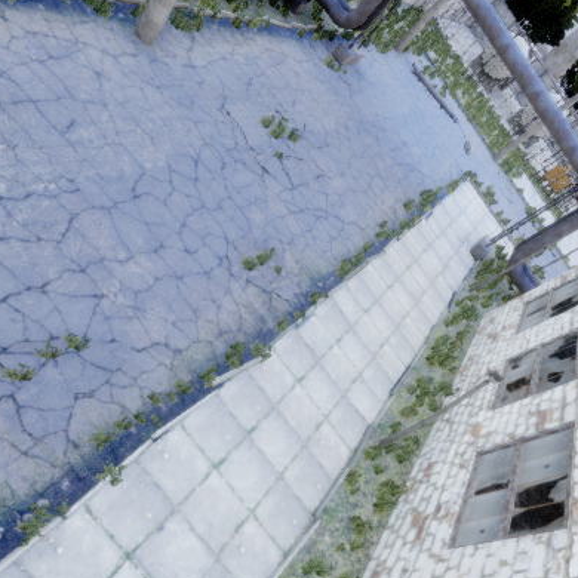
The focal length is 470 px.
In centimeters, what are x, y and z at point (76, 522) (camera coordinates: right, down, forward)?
(-285, 314, 597)

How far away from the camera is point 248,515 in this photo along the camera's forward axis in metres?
7.63

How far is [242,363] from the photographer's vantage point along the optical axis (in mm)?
9121

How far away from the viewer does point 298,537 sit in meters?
8.03

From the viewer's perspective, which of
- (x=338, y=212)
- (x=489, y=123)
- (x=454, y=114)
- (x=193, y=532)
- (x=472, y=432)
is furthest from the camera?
(x=489, y=123)

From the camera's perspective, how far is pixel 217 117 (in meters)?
13.4

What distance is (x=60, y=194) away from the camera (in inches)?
344

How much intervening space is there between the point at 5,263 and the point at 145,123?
523 centimetres

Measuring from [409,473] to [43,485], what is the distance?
8196mm

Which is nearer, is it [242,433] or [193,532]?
[193,532]

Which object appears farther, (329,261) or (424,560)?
(329,261)

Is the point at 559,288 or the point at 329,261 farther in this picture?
the point at 559,288

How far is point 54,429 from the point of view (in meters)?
6.37

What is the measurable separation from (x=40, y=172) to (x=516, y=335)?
1343cm

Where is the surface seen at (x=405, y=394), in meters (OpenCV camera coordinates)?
(3.17, 2.94, 12.58)

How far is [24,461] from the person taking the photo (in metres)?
6.00

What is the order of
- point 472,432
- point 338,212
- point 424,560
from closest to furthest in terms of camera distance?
point 424,560
point 472,432
point 338,212

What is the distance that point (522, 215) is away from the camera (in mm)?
31861

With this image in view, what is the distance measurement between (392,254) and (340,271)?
3.72 metres

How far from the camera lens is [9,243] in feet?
25.0

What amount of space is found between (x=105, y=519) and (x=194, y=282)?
4855 mm

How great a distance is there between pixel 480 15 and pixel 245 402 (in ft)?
57.0

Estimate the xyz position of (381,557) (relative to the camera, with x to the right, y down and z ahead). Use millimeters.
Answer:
(1829, 5309, 8622)
